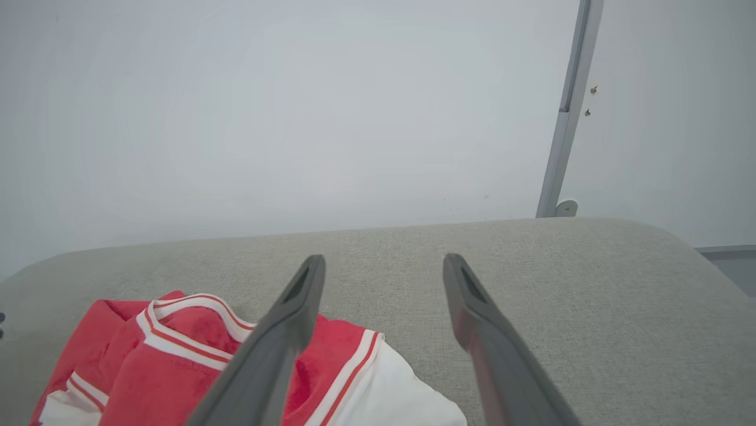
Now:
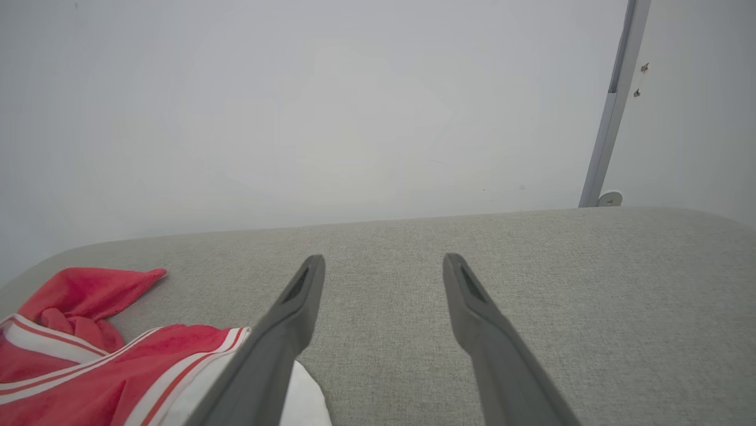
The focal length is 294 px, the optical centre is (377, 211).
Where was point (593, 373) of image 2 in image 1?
hidden
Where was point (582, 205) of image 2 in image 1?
[540, 213]
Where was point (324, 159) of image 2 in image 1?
[302, 170]
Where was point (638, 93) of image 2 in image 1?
[589, 113]
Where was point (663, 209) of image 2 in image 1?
[602, 220]
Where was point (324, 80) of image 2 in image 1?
[302, 98]
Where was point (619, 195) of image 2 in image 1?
[574, 203]
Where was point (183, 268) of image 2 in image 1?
[168, 277]
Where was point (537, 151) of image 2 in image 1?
[498, 165]
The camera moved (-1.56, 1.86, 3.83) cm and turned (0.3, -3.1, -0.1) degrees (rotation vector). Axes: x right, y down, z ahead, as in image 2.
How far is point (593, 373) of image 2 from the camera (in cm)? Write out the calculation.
Match in image 1: hidden, so can't triangulate
Depth by eye ≈ 19.5 cm
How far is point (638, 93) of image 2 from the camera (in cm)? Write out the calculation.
Match in image 1: (589, 113)
Lens distortion: too large to triangulate
Depth by eye ≈ 47.5 cm
